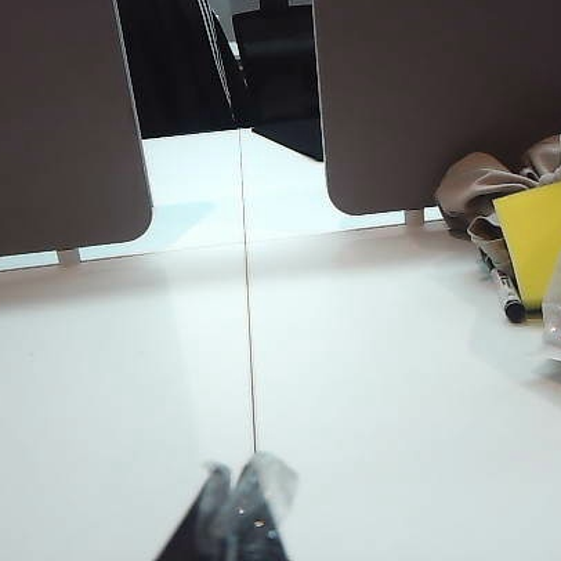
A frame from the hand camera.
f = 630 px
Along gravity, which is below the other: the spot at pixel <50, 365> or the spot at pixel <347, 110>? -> the spot at pixel <50, 365>
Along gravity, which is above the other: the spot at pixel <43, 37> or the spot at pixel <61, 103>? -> the spot at pixel <43, 37>
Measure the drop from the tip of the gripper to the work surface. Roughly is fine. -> 19 cm
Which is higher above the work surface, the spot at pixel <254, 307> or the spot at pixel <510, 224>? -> the spot at pixel <510, 224>
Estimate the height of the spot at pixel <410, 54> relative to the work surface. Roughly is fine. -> 20 cm
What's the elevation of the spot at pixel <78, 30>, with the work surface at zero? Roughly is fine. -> 25 cm
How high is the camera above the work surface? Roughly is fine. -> 26 cm
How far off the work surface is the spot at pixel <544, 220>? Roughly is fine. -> 7 cm
